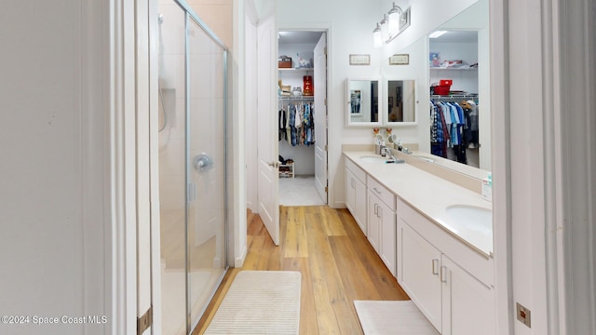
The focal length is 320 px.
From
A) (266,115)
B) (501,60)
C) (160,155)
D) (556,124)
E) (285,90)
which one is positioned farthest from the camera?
(285,90)

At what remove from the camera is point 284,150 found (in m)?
7.34

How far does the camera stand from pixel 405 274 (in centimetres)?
208

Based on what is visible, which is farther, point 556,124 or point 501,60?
point 501,60

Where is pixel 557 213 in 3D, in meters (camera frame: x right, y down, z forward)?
(0.44, 0.08, 0.54)

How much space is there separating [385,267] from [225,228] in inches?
54.7

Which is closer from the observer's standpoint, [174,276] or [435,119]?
[174,276]

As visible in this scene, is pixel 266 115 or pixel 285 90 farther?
pixel 285 90

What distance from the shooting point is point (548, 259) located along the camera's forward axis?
21.8 inches

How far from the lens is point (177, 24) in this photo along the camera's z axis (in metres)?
1.80

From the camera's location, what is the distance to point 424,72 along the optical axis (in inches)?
125

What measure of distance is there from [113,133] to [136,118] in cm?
7

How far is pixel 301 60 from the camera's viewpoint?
6.73m

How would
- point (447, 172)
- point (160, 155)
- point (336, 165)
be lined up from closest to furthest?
point (160, 155) < point (447, 172) < point (336, 165)

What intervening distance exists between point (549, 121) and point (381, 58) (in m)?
4.35

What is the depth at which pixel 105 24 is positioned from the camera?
531 millimetres

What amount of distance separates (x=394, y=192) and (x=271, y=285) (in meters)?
1.15

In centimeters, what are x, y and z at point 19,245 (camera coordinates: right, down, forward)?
(-49, 14, 55)

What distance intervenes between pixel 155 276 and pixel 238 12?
252 centimetres

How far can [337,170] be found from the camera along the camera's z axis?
15.3 feet

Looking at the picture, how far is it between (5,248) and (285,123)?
20.3ft

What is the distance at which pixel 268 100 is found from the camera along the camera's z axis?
10.7 ft

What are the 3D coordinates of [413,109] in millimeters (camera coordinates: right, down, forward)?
(1299, -657, 3602)
